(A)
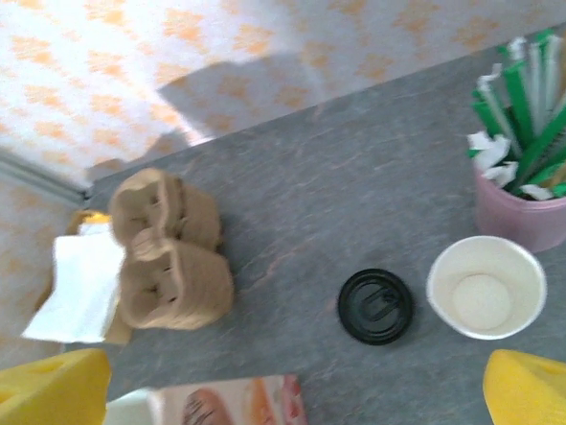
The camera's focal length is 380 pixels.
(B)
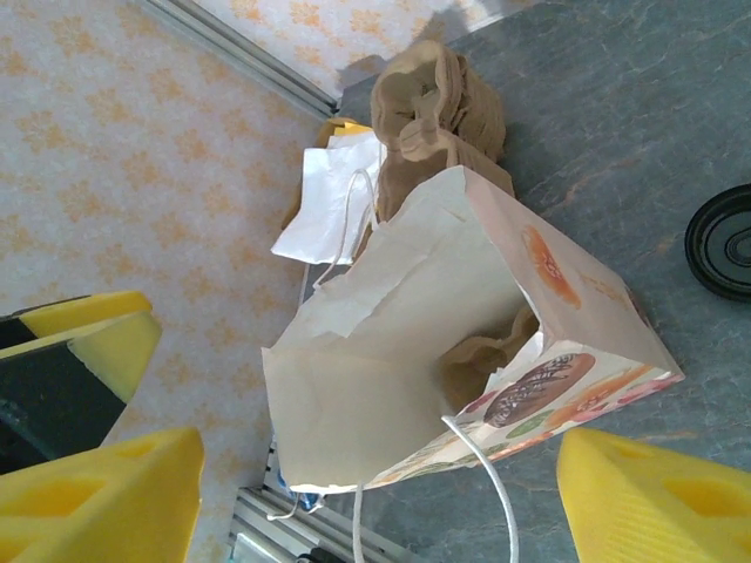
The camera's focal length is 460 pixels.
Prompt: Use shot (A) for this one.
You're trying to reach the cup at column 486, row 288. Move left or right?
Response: right

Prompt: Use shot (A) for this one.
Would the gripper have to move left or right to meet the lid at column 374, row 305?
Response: right

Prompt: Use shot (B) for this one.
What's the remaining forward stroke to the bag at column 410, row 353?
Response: approx. 293 millimeters

